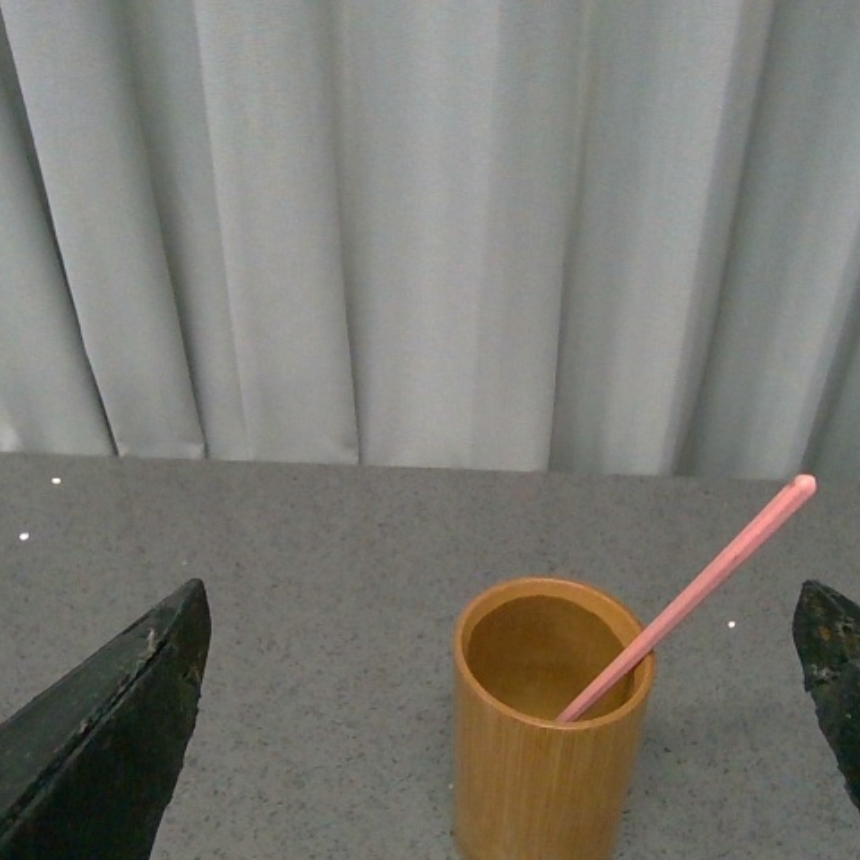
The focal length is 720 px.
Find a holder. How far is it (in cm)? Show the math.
Position in the image: (549, 744)
Edge pixels: (455, 718), (644, 718)
Apparent size = 644 - 455 = 189 px
Physical size ≈ 7.5 cm
Distance from the camera = focal length × physical size / apparent size = 720 × 7.5 / 189 = 28.6 cm
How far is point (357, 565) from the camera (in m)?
0.523
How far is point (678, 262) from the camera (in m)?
0.541
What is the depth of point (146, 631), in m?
0.085
